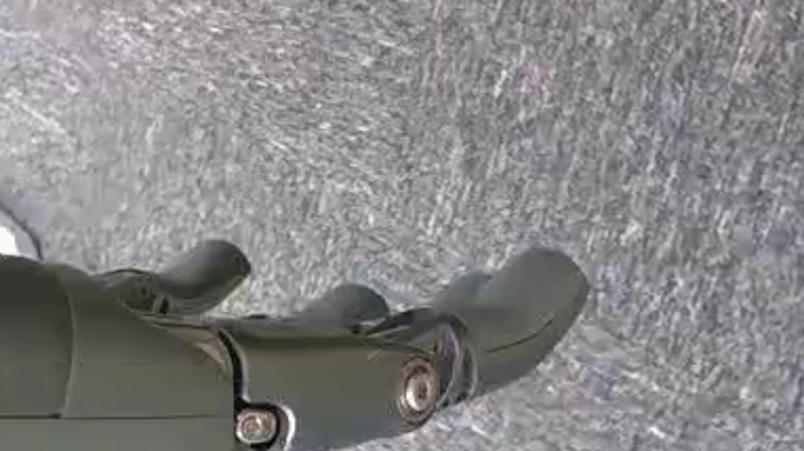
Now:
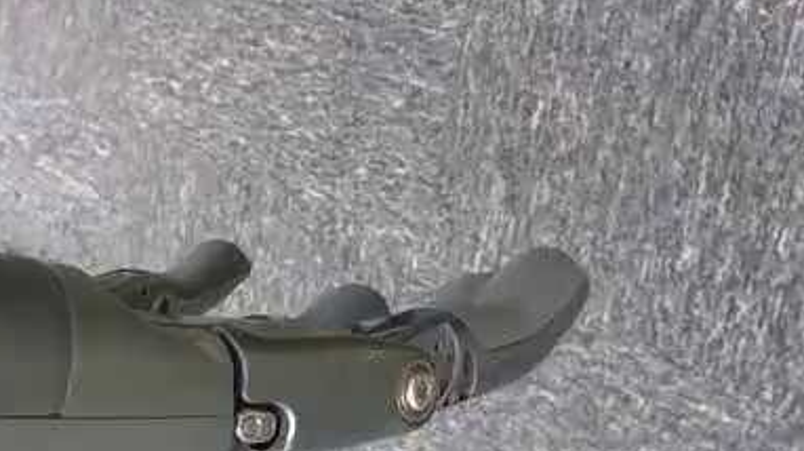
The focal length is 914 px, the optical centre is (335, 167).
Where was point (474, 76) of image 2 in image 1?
[441, 41]
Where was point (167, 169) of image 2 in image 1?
[135, 110]
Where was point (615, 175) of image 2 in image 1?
[570, 148]
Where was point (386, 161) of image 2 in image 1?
[350, 117]
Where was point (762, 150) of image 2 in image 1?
[711, 134]
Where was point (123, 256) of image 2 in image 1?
[88, 196]
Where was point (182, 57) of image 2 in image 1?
[155, 0]
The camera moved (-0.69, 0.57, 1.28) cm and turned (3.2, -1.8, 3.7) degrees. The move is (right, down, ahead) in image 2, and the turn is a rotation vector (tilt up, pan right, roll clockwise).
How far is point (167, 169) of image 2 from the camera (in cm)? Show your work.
In image 1: (135, 110)
Lens distortion: small
Corrected for the turn = (135, 110) rotated by (-3.2, 1.8, -3.7) degrees = (164, 173)
Disparity in y = 173 − 169 = 4 px, too small to triangulate
Estimated depth ≈ 107.9 cm
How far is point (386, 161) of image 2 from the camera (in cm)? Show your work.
In image 1: (350, 117)
Lens distortion: small
Corrected for the turn = (350, 117) rotated by (-3.2, 1.8, -3.7) degrees = (377, 166)
Disparity in x = 377 − 386 = -9 px, too small to triangulate
Estimated depth ≈ 82.8 cm
